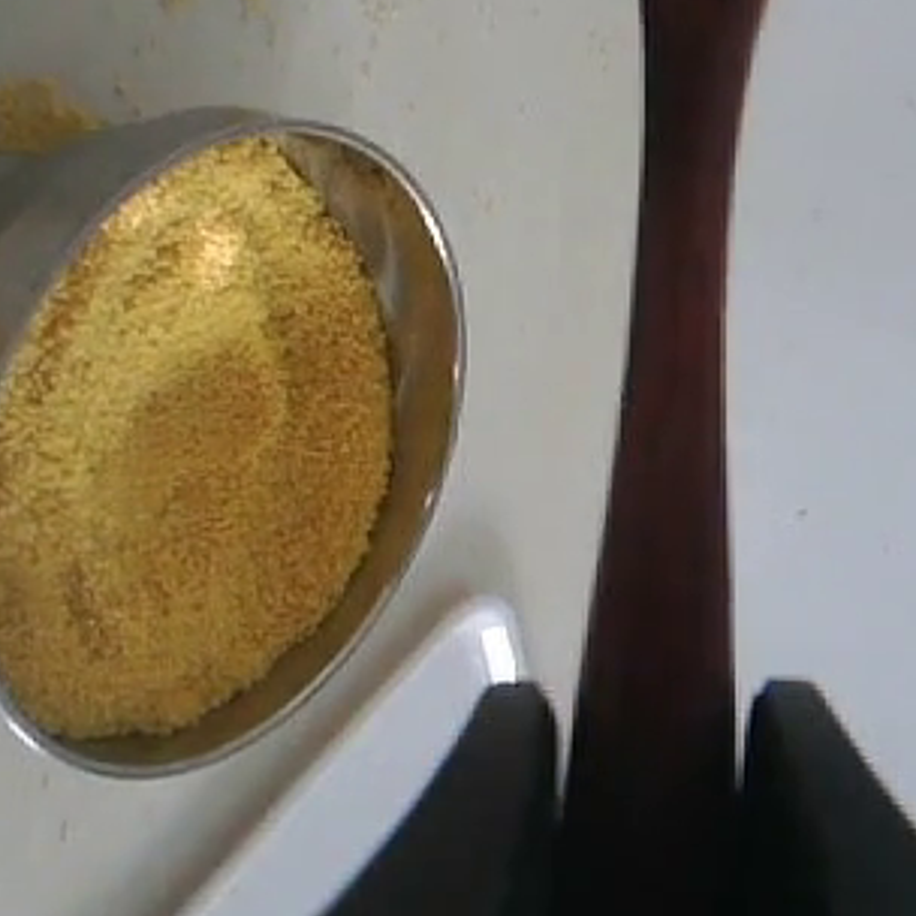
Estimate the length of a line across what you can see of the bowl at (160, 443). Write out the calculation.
True size ≈ 13.7 cm
Endpoints: (154, 119), (167, 773)
Size in the image = √((167 − 154)² + (773 − 119)²) = 654 px
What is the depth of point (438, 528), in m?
0.503
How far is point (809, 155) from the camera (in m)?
0.592
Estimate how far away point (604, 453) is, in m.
0.595
